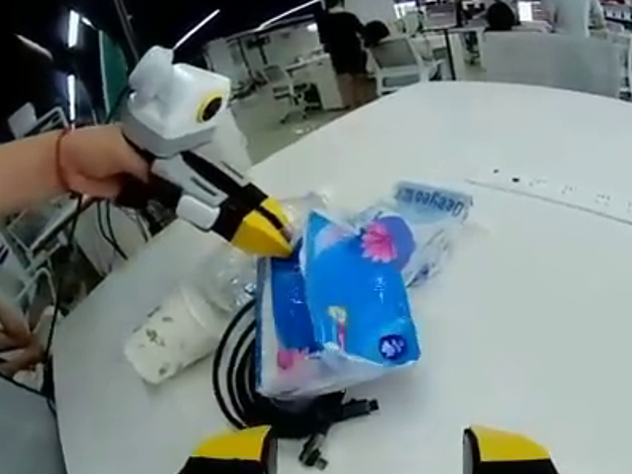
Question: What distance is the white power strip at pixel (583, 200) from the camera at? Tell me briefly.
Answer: Depth: 0.286 metres.

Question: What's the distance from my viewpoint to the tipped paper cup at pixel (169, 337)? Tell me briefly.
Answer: Looks like 0.252 metres.

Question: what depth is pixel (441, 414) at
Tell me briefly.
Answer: It's 0.176 metres away.

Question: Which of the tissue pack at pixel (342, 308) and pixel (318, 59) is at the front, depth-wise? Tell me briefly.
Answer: Going with the tissue pack at pixel (342, 308).

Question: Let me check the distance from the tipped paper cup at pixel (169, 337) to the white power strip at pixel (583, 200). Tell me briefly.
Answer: Somewhere around 0.436 metres.

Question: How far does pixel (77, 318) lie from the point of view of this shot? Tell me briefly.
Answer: Looks like 0.463 metres.

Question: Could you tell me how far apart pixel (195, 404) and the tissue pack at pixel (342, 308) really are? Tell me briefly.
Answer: Best guess: 0.161 metres.

